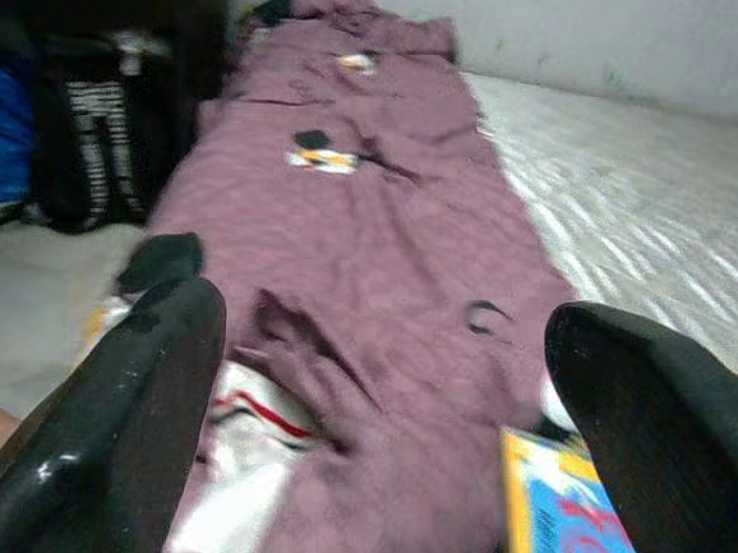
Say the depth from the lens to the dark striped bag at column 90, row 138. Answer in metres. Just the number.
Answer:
1.034
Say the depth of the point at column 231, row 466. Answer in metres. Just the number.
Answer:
0.245
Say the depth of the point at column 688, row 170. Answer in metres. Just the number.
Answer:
0.963
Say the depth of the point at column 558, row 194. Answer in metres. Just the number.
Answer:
0.763
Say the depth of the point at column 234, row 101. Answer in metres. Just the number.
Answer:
0.805
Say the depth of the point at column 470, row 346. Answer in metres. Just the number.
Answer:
0.358
